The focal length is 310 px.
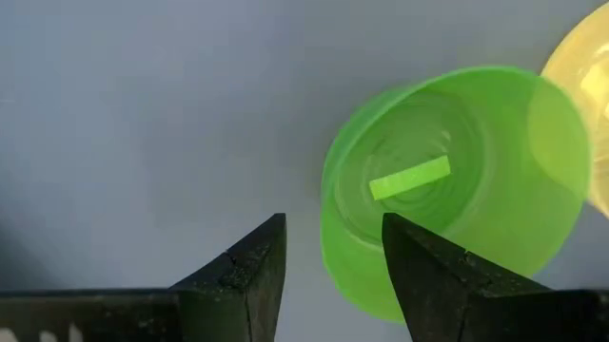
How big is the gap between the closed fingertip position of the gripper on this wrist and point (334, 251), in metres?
0.04

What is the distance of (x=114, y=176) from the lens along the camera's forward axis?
0.444 feet

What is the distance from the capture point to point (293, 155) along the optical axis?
146 millimetres

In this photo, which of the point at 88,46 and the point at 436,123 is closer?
the point at 88,46

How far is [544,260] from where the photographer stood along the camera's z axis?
0.14 metres

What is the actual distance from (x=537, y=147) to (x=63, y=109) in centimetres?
20.2

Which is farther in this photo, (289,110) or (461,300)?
(289,110)

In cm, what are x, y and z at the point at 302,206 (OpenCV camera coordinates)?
(-0.3, 1.7, 15.7)

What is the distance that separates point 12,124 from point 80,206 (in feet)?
0.13

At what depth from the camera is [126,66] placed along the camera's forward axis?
12.1 cm

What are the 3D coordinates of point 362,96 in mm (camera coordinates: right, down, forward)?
(25, -36, 142)

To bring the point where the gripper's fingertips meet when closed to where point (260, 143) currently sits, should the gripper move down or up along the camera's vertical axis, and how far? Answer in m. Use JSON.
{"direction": "up", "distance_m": 0.033}

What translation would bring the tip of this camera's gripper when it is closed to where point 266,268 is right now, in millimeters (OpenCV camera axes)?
(-20, 4, -36)

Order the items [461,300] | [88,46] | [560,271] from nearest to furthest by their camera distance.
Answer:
[461,300]
[88,46]
[560,271]

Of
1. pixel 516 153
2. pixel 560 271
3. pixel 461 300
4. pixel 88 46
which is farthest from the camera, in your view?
pixel 560 271

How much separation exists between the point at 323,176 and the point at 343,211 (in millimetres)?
23

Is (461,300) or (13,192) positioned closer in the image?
(461,300)

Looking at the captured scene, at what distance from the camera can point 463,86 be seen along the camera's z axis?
13.4 centimetres

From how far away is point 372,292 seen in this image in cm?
14.0

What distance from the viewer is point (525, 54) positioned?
0.487ft

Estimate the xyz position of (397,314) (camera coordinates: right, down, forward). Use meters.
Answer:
(0.040, 0.063, 0.136)

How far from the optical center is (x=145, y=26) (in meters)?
0.12

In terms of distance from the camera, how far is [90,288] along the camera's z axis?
151 mm

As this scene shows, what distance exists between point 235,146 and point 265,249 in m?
0.07

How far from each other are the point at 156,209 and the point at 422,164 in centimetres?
13.2

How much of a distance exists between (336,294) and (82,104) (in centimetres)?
15.8

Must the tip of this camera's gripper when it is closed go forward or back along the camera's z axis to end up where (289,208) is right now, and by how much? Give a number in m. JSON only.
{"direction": "forward", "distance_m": 0.046}
